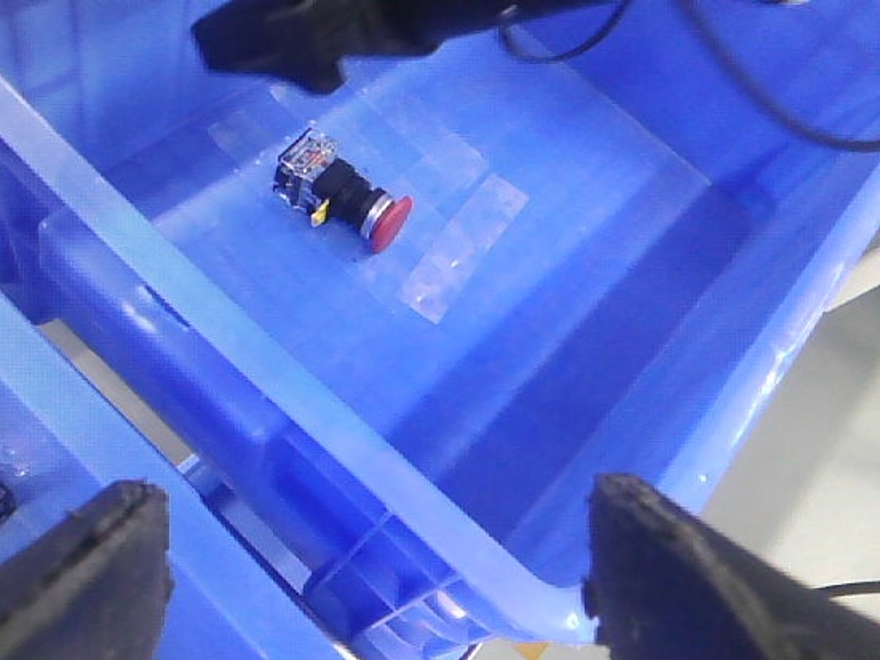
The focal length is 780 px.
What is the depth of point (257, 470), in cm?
27.2
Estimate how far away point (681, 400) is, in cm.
32.3
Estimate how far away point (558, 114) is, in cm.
58.5
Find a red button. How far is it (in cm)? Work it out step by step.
Pixel: (388, 227)
Edges: (372, 251), (408, 197)
Size in the image = √((408 - 372)² + (251 - 197)²) = 65 px
Actual size ≈ 3.9 cm
Depth = focal length · actual size / size in the image = 780 · 3.9 / 65 = 46.8 cm
